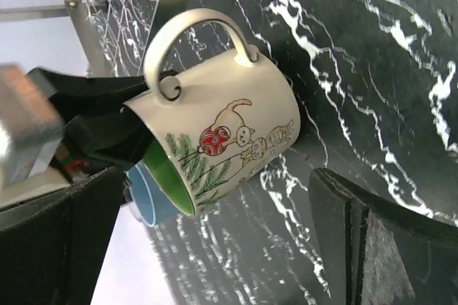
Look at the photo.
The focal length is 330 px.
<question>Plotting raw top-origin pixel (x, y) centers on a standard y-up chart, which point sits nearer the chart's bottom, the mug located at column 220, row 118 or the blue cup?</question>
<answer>The mug</answer>
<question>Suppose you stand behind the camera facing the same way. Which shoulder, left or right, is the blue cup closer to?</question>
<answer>Left</answer>
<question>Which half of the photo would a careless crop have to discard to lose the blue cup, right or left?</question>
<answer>Left</answer>
